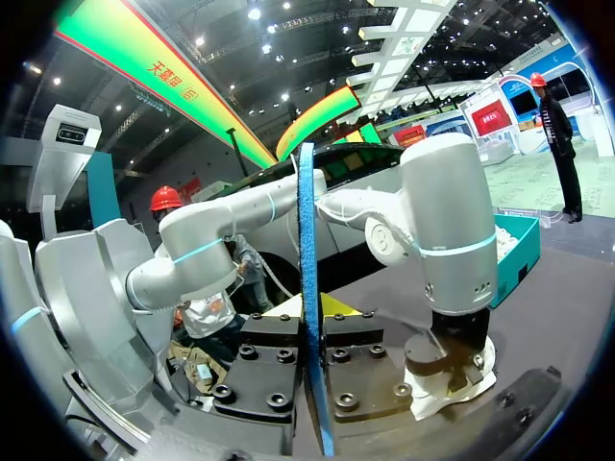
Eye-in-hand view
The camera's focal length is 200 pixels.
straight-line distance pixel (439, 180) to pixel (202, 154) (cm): 749.0
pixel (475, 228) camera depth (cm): 14.5
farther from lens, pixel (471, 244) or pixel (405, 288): pixel (405, 288)
